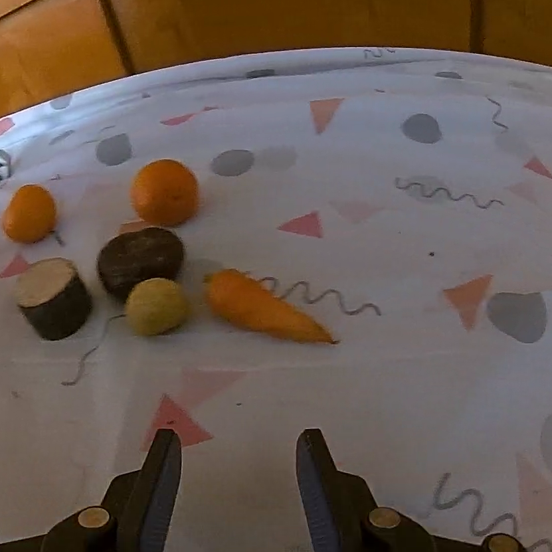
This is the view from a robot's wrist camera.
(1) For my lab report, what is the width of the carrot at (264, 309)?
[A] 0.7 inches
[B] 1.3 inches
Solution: [A] 0.7 inches
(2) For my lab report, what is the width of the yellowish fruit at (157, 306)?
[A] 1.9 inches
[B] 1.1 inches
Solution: [B] 1.1 inches
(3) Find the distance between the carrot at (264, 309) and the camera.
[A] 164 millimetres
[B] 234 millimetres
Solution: [A] 164 millimetres
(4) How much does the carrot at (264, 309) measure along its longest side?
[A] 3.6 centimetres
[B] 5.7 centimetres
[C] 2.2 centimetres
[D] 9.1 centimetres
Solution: [B] 5.7 centimetres
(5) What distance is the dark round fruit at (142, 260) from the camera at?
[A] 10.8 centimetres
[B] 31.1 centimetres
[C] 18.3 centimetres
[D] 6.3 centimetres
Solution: [C] 18.3 centimetres
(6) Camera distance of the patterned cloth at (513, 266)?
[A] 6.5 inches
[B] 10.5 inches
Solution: [A] 6.5 inches
